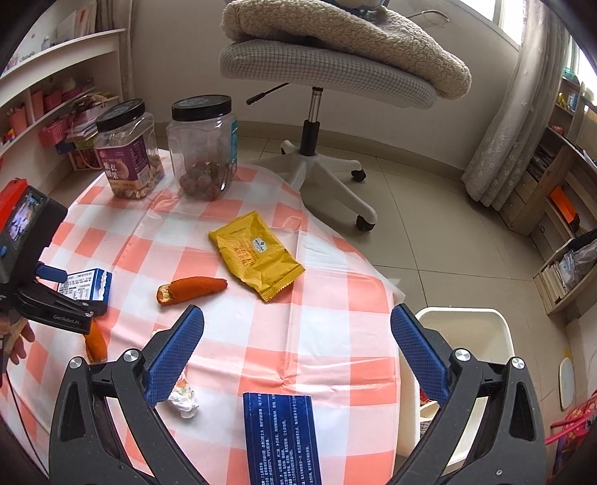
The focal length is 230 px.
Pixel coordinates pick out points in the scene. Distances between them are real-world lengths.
Please estimate how far the point at <453, 117> lies from the point at <414, 199>.

about 23.4 inches

How far is the point at <249, 375> to the point at <236, 104>?

about 46.5 inches

Compute the depth of the point at <249, 375> in camera coordinates.

about 7.7 inches

Camera-to-point at <414, 199> range?

about 36.7 inches

I'd like to know the distance between the point at <333, 350> and the point at <303, 113>.

about 44.0 inches

Along the viewing direction, how far away is the point at <453, 117>?

about 35.8 inches

Report the depth value at the point at <334, 119>.

about 41.2 inches

